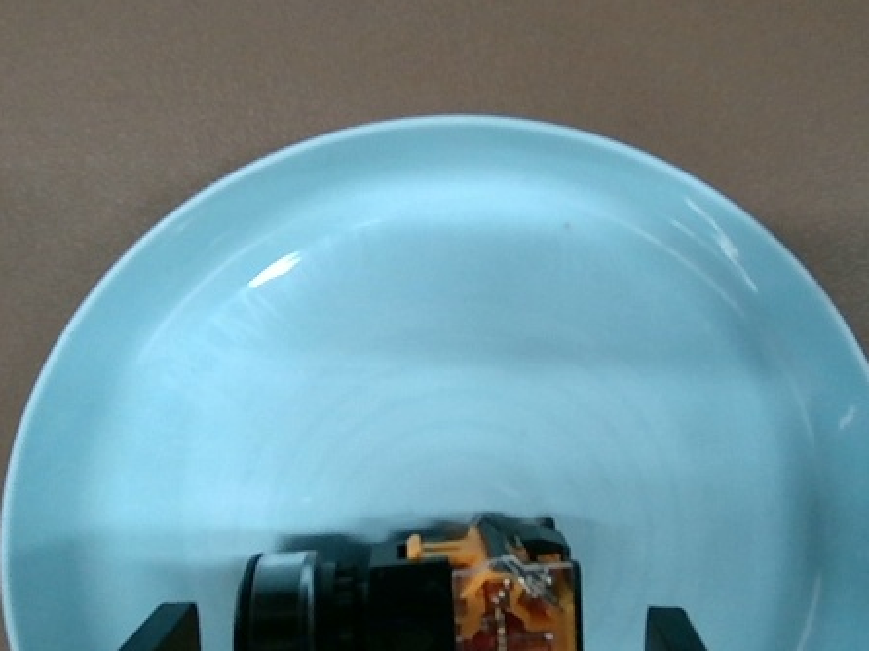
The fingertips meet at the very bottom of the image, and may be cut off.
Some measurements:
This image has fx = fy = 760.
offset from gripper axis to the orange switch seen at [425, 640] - right 2 millimetres, up 10 millimetres
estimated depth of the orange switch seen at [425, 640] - 146 millimetres
